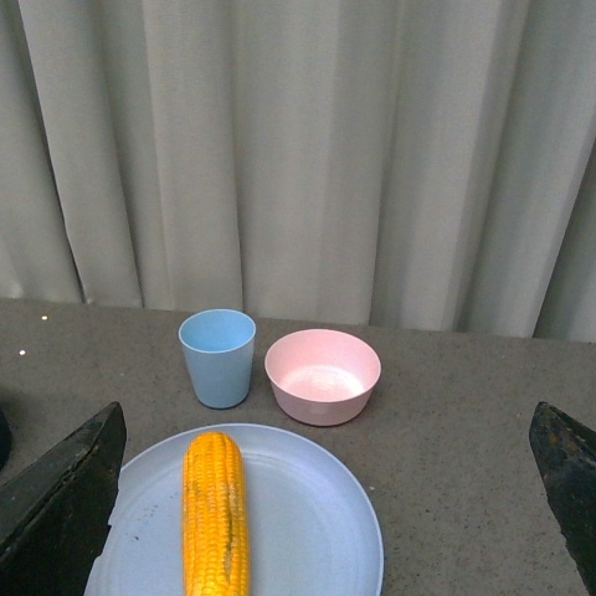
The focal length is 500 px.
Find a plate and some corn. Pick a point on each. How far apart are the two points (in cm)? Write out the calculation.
Plate: at (314, 524), depth ≈ 39.3 cm
Corn: at (215, 489), depth ≈ 36.6 cm
Gap across the image ≈ 8.5 cm
Depth gap = 39.3 − 36.6 = 2.7 cm
Straight-line distance = √(gap across the image² + depth gap²) = √(8.5² + 2.7²) = 8.9 cm
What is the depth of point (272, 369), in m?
0.53
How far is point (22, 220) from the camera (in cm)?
63.4
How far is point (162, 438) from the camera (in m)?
0.48
